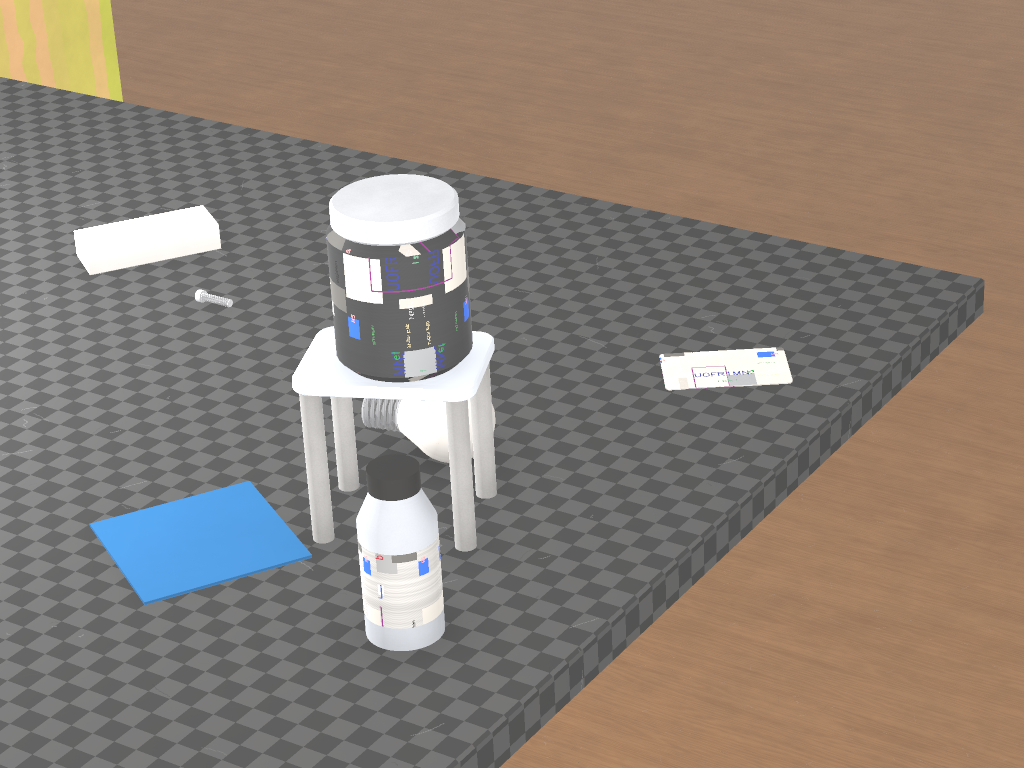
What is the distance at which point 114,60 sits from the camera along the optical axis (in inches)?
130.72

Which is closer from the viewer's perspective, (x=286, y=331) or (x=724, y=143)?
(x=286, y=331)

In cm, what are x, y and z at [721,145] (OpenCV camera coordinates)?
(33.4, -38.0, 398.9)

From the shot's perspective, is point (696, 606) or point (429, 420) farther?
point (696, 606)

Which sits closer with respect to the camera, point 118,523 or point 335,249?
point 335,249

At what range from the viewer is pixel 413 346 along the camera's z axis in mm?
1455

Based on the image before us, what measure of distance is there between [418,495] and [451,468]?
100 millimetres

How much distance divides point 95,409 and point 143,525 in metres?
0.173

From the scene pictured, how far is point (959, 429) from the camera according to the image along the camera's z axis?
122.46 inches

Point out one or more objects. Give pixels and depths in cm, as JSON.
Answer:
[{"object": "bottle", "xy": [399, 557], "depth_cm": 138.7}, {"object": "jar", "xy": [399, 278], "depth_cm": 143.5}]

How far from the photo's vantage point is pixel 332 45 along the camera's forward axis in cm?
450.8

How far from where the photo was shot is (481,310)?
1.811m

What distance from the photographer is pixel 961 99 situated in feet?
13.516

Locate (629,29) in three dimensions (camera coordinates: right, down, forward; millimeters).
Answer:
(211, -638, 4508)

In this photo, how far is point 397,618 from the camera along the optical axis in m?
1.405

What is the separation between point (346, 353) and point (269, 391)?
248 mm

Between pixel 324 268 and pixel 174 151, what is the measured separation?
293 mm

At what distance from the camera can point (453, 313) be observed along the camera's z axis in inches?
57.53
